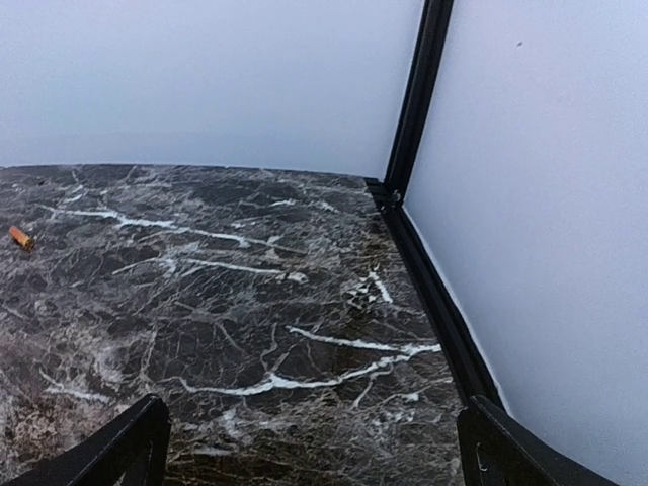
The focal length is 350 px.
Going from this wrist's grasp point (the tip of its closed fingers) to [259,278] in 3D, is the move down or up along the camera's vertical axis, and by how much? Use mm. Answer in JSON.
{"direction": "up", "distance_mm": 23}

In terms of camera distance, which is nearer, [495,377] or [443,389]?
[443,389]

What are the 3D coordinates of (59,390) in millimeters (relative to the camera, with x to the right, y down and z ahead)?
(-163, 94, 167)

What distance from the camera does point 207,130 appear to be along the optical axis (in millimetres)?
451

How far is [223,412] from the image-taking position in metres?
0.183

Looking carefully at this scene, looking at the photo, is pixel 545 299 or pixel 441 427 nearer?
pixel 441 427

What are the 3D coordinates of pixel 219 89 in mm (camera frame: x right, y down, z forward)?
(-128, -207, 423)

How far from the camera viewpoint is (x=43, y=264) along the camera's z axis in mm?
250

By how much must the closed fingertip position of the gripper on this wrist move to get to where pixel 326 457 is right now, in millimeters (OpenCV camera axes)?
(6, 67, 76)

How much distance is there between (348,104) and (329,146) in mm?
67

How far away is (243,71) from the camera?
413 mm

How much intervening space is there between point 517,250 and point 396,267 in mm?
114

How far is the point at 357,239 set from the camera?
0.351m

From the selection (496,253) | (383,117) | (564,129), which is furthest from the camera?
(383,117)

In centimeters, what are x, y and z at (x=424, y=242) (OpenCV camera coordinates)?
(14.5, -0.2, 44.4)

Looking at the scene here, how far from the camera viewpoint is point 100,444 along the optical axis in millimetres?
61

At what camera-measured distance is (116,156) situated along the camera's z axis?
448mm

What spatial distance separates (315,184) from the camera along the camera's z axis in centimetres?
43.8

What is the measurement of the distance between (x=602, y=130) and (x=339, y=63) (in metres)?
0.340

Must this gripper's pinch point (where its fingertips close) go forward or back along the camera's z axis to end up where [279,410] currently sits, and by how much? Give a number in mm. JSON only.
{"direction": "forward", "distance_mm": 97}

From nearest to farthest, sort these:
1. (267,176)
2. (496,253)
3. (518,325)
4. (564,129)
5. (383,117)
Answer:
1. (564,129)
2. (518,325)
3. (496,253)
4. (267,176)
5. (383,117)

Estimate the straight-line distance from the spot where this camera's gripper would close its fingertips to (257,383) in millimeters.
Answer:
122

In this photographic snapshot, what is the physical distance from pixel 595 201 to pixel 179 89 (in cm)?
47.5

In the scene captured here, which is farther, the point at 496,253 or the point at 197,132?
the point at 197,132

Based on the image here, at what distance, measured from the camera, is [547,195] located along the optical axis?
0.232 metres

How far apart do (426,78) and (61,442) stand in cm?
52.9

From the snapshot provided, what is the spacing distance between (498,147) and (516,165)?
35mm
